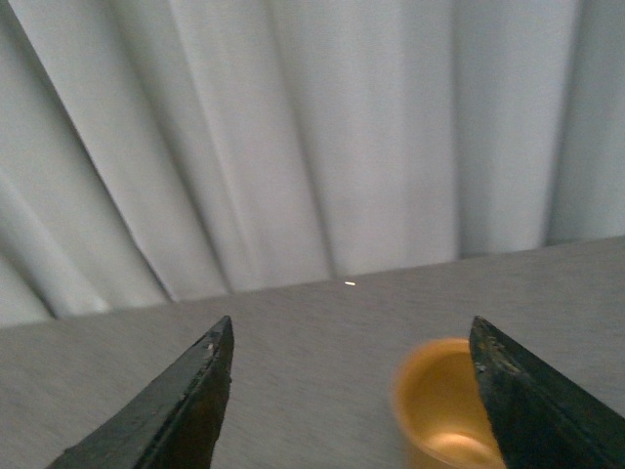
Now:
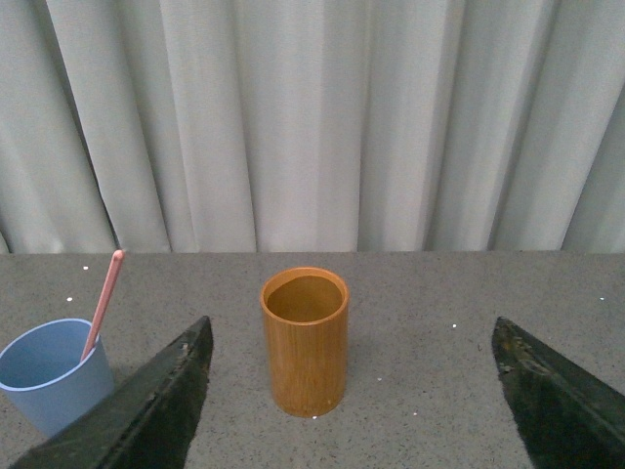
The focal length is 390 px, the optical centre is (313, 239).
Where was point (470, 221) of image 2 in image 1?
[609, 198]
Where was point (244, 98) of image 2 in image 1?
[292, 90]
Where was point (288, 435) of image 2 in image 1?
out of view
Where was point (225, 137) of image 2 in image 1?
[276, 147]
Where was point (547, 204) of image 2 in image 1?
out of view
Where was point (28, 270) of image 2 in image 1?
[74, 339]
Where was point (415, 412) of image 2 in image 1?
out of view
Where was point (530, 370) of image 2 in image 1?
on the gripper
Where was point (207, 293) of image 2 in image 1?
[285, 349]
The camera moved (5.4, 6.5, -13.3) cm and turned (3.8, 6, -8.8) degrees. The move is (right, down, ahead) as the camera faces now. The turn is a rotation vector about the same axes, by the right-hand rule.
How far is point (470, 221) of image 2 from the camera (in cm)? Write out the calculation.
In image 1: (609, 198)
Lens distortion: small
With the camera's turn undone = (609, 198) rotated by (-3.8, -6, 8.8) degrees = (550, 265)
Shift in x = 550 - 470 = 80 px
Pixels from centre = 550 - 313 = 237 px
Depth = (focal length × move right - pixels from centre × move ahead) / shift = (390 × 5.4 - 237 × (-13.3)) / 80 = (2106 - (-3152.1)) / 80 = 5258.1 / 80 = 65.7 cm
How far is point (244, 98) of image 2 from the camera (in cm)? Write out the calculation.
In image 1: (292, 90)
Lens distortion: small
With the camera's turn undone = (292, 90) rotated by (-3.8, -6, 8.8) degrees = (273, 113)
Shift in x = 273 - 244 = 29 px
Pixels from centre = 273 - 313 = -40 px
Depth = (focal length × move right - pixels from centre × move ahead) / shift = (390 × 5.4 - (-40) × (-13.3)) / 29 = (2106 - 532) / 29 = 1574 / 29 = 54.3 cm
